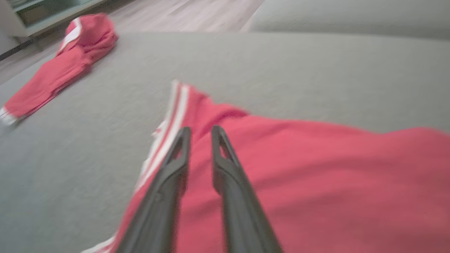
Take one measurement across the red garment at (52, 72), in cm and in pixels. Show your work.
Physical size ≈ 25.7 cm
Edge pixels: (3, 122), (108, 18)
Size in pixels = √((108 − 3)² + (122 − 18)²) = 148 px
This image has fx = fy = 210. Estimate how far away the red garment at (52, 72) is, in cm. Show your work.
Depth = focal length × physical size / size in pixels = 210 × 25.7 / 148 = 36.5 cm
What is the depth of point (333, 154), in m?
0.123
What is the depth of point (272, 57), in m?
0.280
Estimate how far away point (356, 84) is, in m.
0.213
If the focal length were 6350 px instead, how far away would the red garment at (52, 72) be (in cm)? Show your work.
Depth = focal length × physical size / size in pixels = 6350 × 25.7 / 148 = 1102.7 cm
